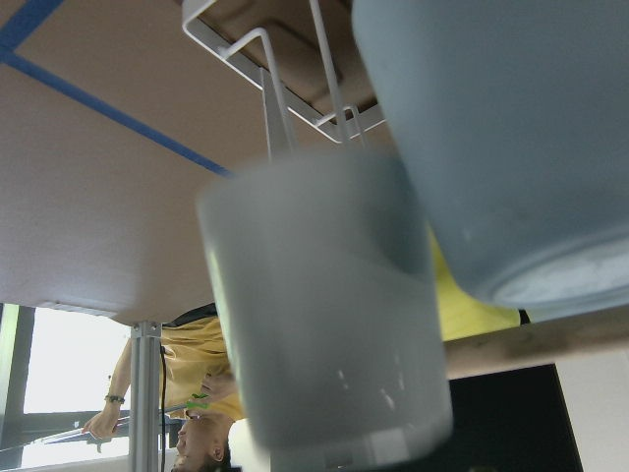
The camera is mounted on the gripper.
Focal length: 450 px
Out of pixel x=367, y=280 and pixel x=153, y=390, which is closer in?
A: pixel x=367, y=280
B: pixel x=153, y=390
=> A
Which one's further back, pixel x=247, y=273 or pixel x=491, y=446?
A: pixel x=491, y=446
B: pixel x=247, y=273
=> A
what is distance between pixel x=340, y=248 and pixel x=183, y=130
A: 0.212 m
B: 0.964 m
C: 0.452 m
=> A
